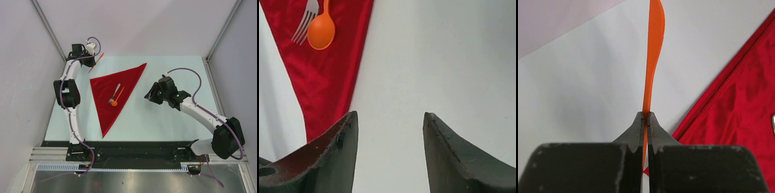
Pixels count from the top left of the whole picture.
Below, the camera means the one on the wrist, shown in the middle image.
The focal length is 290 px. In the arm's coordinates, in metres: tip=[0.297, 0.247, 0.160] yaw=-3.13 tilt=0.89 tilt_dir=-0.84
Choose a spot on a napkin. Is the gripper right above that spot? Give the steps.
Napkin: at (352, 17)
Spot straight below the gripper: (493, 71)
Error right in the picture: about -0.166 m
Error up in the picture: about 0.044 m
Picture right, in the arm's axes = (cos(yaw), sin(yaw)) = (cos(-3.13), sin(-3.13)) = (-1.000, -0.012)
Picture up, in the arm's axes = (-sin(yaw), cos(yaw)) = (0.012, -1.000)
Move = error right * picture right + error up * picture up = -0.166 * (-1.000, -0.012) + 0.044 * (0.012, -1.000) = (0.167, -0.042) m
New position = tip + move = (0.297, 0.247) + (0.167, -0.042) = (0.464, 0.205) m
Distance to move = sqrt(0.167^2 + (-0.042)^2) = 0.172 m
Lined up (within 0.02 m)? 0.172 >= 0.02, so no
